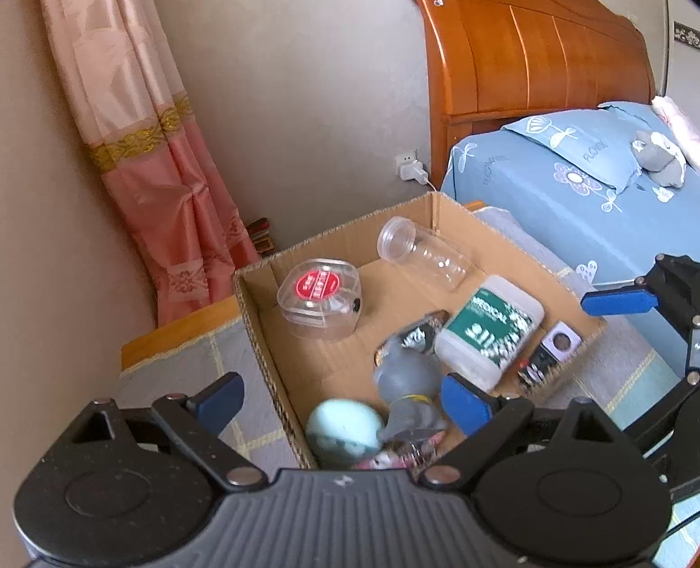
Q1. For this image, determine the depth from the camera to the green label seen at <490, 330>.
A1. 24.6 cm

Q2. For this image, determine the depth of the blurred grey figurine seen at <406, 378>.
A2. 23.0 cm

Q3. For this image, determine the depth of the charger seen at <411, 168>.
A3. 111.1 cm

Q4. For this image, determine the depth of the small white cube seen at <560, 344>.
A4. 22.0 cm

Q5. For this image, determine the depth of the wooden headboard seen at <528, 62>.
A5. 83.0 cm

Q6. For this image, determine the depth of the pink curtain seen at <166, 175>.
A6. 54.2 cm

